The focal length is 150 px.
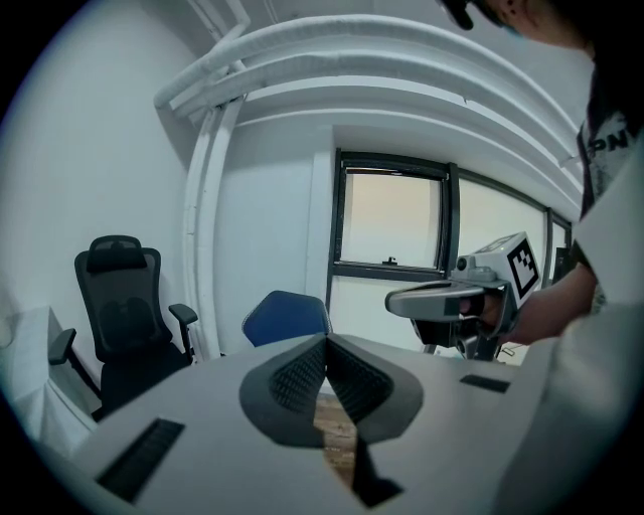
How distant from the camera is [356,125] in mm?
612

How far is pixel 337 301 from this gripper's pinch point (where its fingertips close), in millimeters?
901

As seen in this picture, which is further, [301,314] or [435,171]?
[435,171]

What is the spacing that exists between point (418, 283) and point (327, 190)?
2.530 ft

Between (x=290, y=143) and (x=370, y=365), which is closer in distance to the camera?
(x=370, y=365)

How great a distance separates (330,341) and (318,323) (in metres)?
0.497

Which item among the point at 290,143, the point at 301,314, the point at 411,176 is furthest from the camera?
the point at 411,176

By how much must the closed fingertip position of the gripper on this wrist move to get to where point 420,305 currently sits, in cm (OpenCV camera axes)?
(9.1, -0.6, 2.4)

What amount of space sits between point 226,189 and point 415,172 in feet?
3.775

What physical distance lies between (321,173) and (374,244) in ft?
1.749

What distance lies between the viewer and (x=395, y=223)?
894mm

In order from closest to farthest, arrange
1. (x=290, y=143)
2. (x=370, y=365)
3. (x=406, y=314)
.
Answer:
(x=370, y=365), (x=406, y=314), (x=290, y=143)

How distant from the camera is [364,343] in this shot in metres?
0.087

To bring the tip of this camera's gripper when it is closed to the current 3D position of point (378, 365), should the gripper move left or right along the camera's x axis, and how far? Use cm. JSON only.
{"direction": "right", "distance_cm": 1.8}

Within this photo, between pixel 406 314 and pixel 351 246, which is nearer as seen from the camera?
pixel 406 314

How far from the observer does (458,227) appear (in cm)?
73.7

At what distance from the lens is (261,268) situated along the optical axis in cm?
81.1

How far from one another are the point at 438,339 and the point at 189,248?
988mm

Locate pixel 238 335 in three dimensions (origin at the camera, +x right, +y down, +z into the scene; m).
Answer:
(-0.562, 0.526, 0.902)

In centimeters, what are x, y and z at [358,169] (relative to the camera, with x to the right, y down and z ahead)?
(23.3, -55.7, 85.3)

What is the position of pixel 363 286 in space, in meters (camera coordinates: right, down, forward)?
(0.270, 0.175, 0.937)

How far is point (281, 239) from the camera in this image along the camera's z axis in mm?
773

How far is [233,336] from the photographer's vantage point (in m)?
0.912

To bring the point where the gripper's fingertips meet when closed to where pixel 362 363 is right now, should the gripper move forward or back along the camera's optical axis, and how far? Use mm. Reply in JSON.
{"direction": "back", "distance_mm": 44}

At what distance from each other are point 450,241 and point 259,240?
1124 mm

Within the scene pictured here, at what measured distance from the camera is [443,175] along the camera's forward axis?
730mm

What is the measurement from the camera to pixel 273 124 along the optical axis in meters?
0.700
